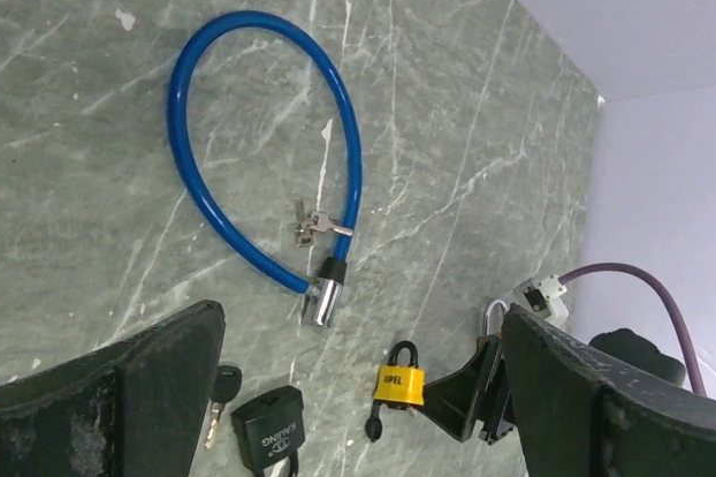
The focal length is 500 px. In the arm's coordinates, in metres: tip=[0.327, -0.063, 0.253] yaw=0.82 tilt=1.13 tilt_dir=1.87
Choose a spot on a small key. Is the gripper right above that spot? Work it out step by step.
Small key: at (228, 381)
Going straight down, the gripper lands at: (94, 279)
Error right in the image: about 0.094 m
Error up in the image: about -0.080 m
Image right, in the arm's axes = (cos(yaw), sin(yaw)) = (cos(0.82), sin(0.82)) = (0.682, 0.731)
Image up, in the arm's axes = (-sin(yaw), cos(yaw)) = (-0.731, 0.682)
Move = error right * image right + error up * image up = 0.094 * (0.682, 0.731) + (-0.080) * (-0.731, 0.682) = (0.123, 0.014) m
Goal = tip + move = (0.327, -0.063) + (0.123, 0.014) = (0.450, -0.049) m
Length of the move = sqrt(0.123^2 + 0.014^2) = 0.124 m
Lined up (within 0.02 m)? 0.124 >= 0.02, so no
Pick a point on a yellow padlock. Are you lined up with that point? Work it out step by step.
Yellow padlock: at (401, 381)
Going straight down, the gripper lands at: (94, 279)
Error right in the image: about 0.267 m
Error up in the image: about -0.104 m
Image right, in the arm's axes = (cos(yaw), sin(yaw)) = (cos(0.82), sin(0.82)) = (0.682, 0.731)
Image up, in the arm's axes = (-sin(yaw), cos(yaw)) = (-0.731, 0.682)
Move = error right * image right + error up * image up = 0.267 * (0.682, 0.731) + (-0.104) * (-0.731, 0.682) = (0.258, 0.124) m
Goal = tip + move = (0.327, -0.063) + (0.258, 0.124) = (0.585, 0.061) m
Length of the move = sqrt(0.258^2 + 0.124^2) = 0.286 m
Lined up (within 0.02 m)? 0.286 >= 0.02, so no
